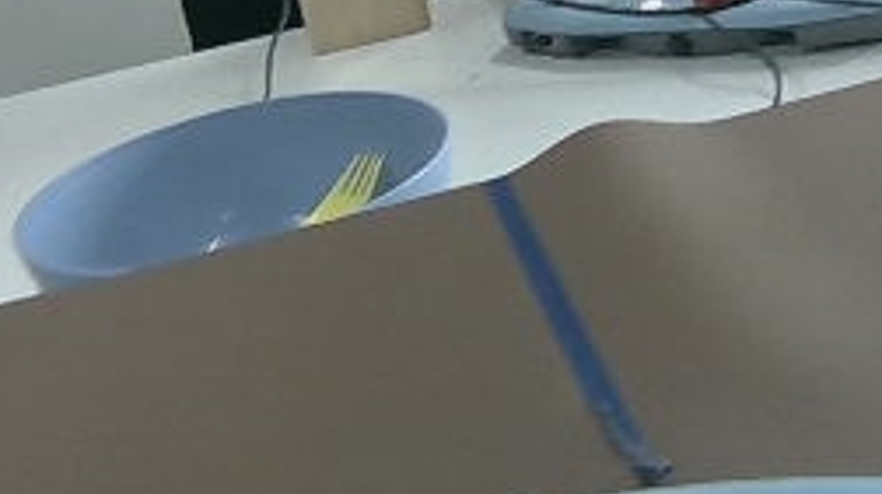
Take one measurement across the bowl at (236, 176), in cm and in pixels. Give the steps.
Physical size ≈ 19.6 cm
Edge pixels: (17, 235), (446, 119)
Size in pixels = √((446 − 17)² + (235 − 119)²) = 444 px
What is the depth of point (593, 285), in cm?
55.5
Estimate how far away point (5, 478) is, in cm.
50.2
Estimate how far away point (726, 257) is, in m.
0.558
